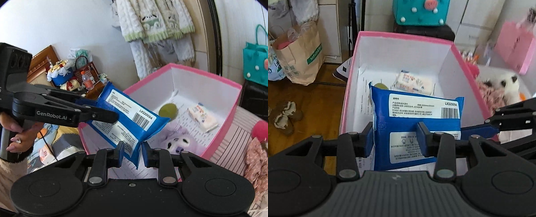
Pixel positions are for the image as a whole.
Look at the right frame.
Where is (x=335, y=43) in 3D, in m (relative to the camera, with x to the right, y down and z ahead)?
(-0.514, -0.491, 1.137)

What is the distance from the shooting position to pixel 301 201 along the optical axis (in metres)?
0.041

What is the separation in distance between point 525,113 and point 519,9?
1.173 meters

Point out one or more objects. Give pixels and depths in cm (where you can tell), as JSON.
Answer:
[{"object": "teal handbag", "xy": [420, 6], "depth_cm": 73.6}, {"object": "pink bag", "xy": [515, 48], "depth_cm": 85.0}, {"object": "pink floral cloth", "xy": [492, 96], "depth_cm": 37.0}, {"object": "blue wet-wipe pack", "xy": [414, 122]}, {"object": "pink box", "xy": [465, 69], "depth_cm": 29.0}, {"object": "white plush cat", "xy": [507, 88], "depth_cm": 37.4}]

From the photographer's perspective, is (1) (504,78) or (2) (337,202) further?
(1) (504,78)

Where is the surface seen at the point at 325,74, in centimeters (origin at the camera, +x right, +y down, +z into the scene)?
(-60.6, -25.6, 119.4)

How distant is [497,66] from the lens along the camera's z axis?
1125 mm

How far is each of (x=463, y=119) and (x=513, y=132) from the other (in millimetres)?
188

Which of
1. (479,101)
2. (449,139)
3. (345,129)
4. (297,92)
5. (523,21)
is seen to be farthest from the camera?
(297,92)

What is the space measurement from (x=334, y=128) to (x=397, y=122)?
36.60 inches

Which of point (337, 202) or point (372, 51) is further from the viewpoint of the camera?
point (372, 51)

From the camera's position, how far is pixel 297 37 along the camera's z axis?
0.760 metres

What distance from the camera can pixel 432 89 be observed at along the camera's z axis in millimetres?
372

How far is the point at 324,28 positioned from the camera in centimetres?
101.2

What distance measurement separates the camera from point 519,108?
0.175m

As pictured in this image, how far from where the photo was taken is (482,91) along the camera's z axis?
365 millimetres

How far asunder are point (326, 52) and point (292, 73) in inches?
17.11

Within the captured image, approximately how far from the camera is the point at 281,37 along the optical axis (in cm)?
76.2
